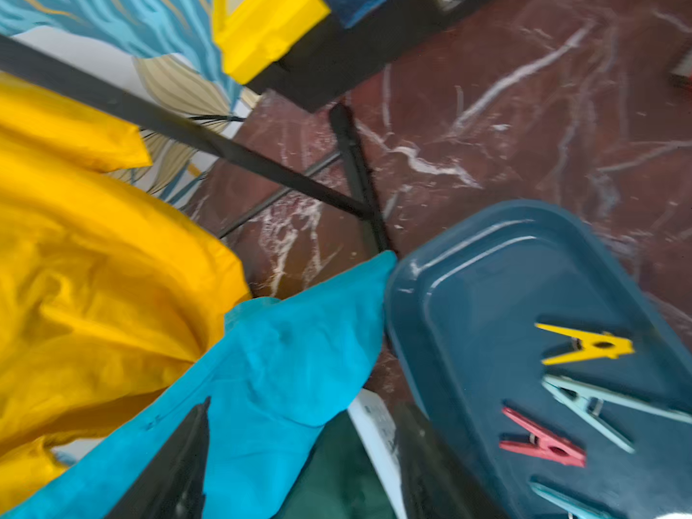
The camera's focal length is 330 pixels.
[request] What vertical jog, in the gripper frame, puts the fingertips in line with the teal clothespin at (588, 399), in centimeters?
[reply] Down: 12.4 centimetres
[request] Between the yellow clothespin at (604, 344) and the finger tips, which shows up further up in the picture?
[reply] The yellow clothespin at (604, 344)
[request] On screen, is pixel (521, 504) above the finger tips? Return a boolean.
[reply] False
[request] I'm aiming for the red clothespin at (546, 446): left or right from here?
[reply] Right
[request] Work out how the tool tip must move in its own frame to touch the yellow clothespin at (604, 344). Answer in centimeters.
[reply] Right: 22.7 centimetres / down: 9.1 centimetres / forward: 12.4 centimetres
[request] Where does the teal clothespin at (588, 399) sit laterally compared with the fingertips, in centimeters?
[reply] Right: 21.3 centimetres
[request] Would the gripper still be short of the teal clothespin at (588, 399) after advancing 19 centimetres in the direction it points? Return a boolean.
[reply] False
